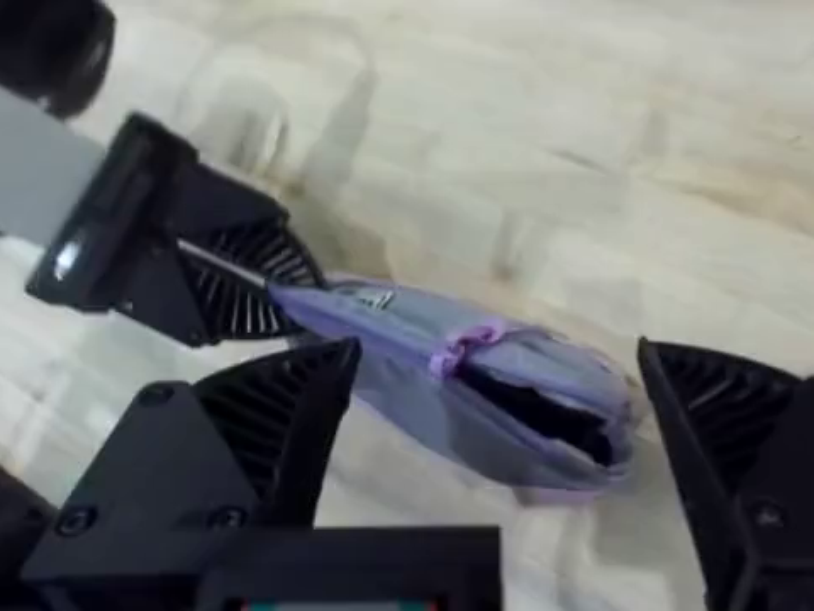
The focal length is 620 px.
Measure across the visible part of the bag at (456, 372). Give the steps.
True span ~ 20.1 cm
Edge pixels: (289, 287), (631, 461)
Apparent span = sqrt((631 - 289)**2 + (461 - 287)**2) = 384 px
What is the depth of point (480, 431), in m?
0.303
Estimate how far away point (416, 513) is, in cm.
38.3
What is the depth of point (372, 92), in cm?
44.0
